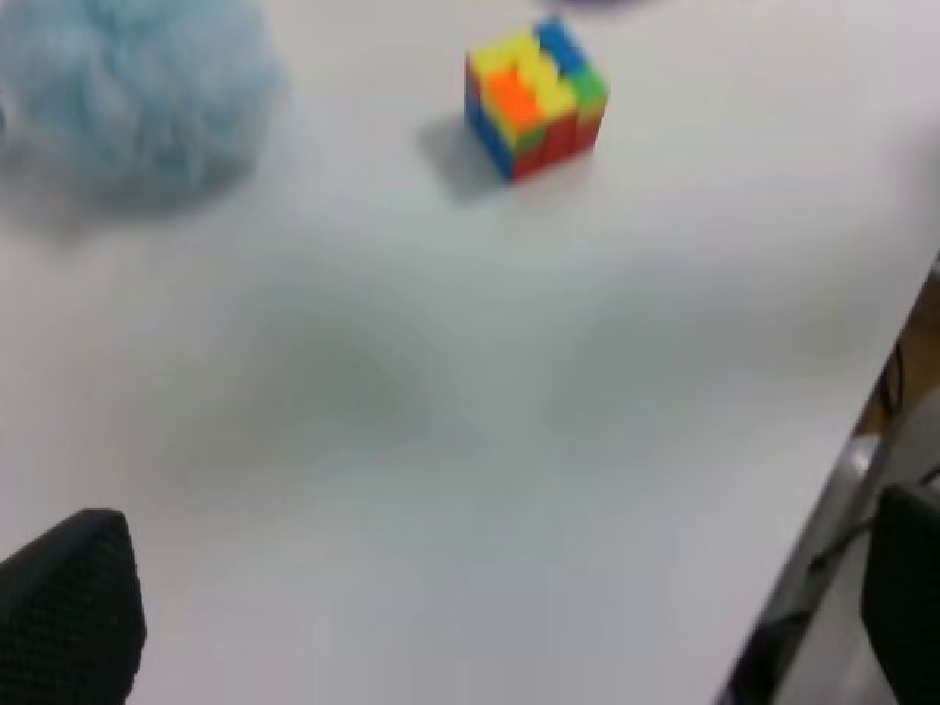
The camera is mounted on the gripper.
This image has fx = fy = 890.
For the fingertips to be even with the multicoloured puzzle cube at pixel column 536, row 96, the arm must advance 403 millimeters.
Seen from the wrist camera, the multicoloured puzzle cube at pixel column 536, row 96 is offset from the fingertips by 35 millimeters to the right.
